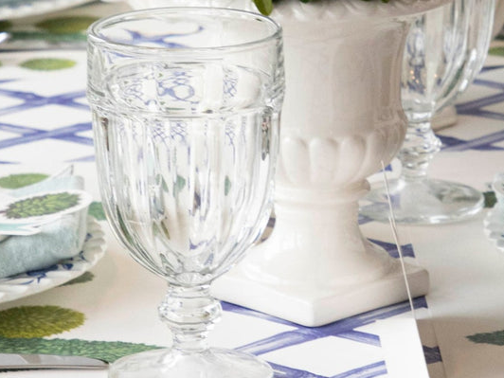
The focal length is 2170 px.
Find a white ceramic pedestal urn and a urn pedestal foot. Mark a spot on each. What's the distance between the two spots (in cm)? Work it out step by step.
White ceramic pedestal urn: pixel (320, 150), depth: about 116.5 cm
Urn pedestal foot: pixel (319, 264), depth: about 118.5 cm
Offset in the image plane: about 6.2 cm
Depth offset = 118.5 - 116.5 = 2.0 cm
Distance = sqrt(offset in the image plane^2 + depth offset^2) = sqrt(6.2^2 + 2.0^2) = 6.5 cm
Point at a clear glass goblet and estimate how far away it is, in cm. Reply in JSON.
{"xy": [185, 175], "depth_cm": 105.0}
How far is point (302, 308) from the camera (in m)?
1.164
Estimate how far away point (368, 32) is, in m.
1.147
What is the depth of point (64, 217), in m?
1.179
